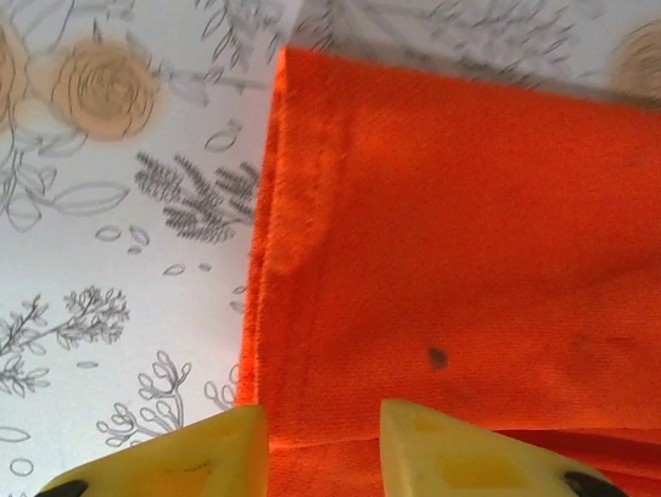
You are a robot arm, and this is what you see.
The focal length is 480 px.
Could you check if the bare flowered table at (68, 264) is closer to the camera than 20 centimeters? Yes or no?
yes
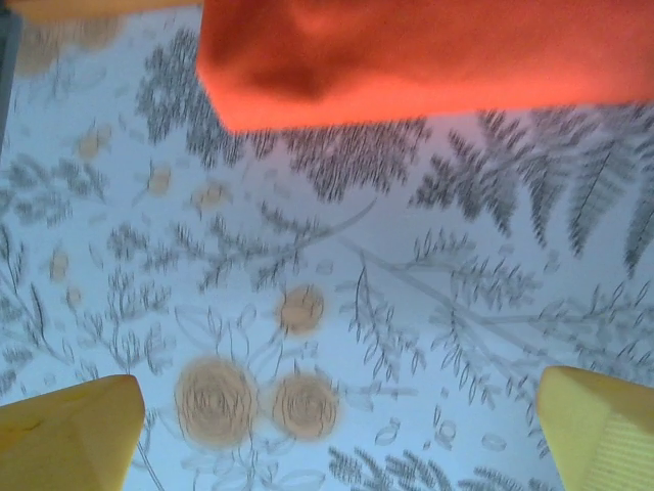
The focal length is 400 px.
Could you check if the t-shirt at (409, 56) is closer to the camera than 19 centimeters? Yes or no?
yes
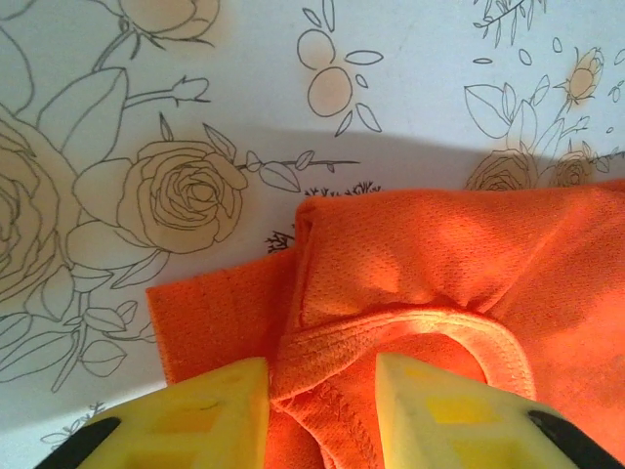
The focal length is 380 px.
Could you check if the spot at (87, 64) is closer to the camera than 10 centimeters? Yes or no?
yes
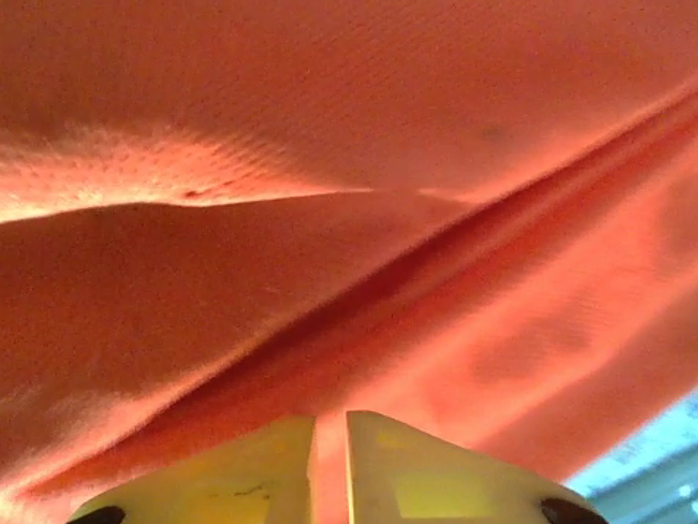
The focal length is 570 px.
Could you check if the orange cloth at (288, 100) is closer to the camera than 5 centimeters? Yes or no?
no
